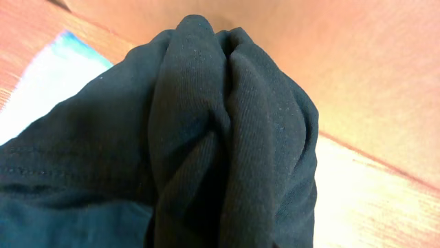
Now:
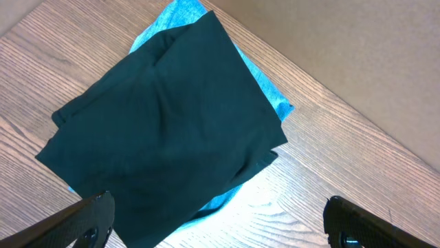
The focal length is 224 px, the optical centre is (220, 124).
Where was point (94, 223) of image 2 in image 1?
on the gripper
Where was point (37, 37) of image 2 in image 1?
out of view
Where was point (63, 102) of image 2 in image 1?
out of view
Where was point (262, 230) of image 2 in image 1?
out of view
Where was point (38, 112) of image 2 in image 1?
out of view
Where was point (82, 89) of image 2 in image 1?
out of view
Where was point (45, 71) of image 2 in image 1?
out of view
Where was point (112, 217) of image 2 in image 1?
on the gripper
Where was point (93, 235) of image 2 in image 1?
on the gripper
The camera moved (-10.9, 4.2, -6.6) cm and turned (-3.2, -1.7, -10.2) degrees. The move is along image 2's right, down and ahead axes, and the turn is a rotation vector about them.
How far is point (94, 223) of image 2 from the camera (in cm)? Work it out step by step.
Match in image 1: it moves with the camera, so can't triangulate
Estimated depth ≈ 8.2 cm
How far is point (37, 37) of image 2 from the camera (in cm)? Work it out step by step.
Match in image 1: out of view, so can't triangulate
Estimated depth ≈ 35.7 cm
